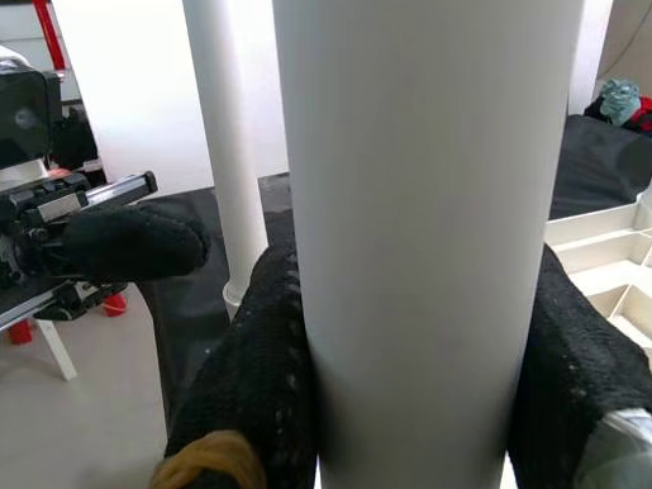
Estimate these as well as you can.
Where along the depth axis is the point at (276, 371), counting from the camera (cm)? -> 6.2 cm.
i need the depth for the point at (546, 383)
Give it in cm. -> 6.2 cm.
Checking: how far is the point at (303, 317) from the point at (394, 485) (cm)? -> 2.7 cm.
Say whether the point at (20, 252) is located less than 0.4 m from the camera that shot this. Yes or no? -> Yes.
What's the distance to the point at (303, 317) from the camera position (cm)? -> 7.1 cm.
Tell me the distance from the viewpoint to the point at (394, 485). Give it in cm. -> 7.0 cm.
